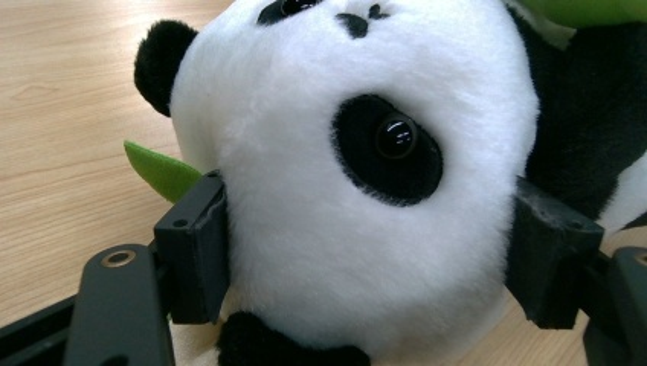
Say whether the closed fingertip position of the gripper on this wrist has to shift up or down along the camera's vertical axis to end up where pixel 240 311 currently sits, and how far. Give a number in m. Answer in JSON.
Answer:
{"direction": "down", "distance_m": 0.024}

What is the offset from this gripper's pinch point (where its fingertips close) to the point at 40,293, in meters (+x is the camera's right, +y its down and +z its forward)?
(-0.115, 0.034, 0.009)

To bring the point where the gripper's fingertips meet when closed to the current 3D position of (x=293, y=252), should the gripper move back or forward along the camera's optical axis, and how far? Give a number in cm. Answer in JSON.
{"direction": "back", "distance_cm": 3.4}

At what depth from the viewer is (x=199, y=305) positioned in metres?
0.073

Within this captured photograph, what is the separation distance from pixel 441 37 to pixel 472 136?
24mm

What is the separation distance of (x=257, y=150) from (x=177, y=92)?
0.034 m

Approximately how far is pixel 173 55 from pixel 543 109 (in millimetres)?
118

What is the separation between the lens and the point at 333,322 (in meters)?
0.079

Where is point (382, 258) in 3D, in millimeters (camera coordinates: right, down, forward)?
(13, 17, 75)

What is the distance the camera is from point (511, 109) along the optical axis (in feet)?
0.263

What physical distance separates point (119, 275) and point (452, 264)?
71 mm

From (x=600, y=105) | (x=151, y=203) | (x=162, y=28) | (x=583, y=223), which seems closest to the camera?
(x=583, y=223)

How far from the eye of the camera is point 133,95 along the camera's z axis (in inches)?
7.81

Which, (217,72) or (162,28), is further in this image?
(162,28)

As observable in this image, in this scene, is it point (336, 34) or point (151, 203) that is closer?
point (336, 34)

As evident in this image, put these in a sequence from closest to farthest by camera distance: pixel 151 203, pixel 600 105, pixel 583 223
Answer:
pixel 583 223 → pixel 600 105 → pixel 151 203

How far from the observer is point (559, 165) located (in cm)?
8.8

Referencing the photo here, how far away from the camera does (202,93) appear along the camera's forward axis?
0.282 ft

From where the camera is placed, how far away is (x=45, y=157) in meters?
0.159

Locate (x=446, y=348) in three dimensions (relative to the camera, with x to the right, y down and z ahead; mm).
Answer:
(32, 43, 86)

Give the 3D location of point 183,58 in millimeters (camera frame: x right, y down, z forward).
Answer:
(-45, -40, 107)

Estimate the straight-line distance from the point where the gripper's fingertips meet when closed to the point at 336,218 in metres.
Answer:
0.038

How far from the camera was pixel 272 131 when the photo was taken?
3.00 inches

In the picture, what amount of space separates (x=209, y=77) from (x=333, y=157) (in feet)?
0.146

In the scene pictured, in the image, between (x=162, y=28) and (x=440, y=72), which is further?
(x=162, y=28)

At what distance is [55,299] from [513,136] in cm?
16.1

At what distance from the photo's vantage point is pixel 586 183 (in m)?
0.087
